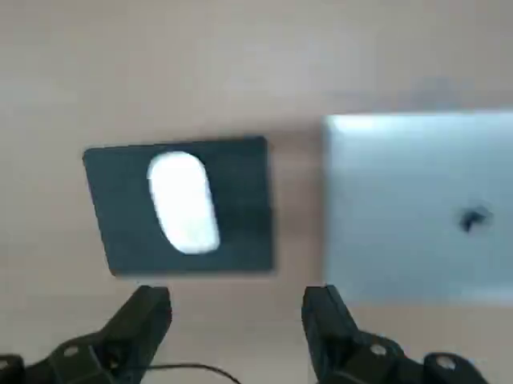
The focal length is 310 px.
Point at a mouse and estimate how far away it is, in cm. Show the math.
Pixel: (177, 174)
Endpoints: (154, 209), (211, 197)
Size in the image = √((211 − 154)² + (209 − 197)²) = 58 px
Real size ≈ 6.2 cm
Depth = focal length × real size ÷ size in the image = 310 × 6.2 ÷ 58 = 33.1 cm
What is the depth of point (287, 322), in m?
0.387
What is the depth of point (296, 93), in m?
0.307
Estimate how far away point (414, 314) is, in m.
0.372
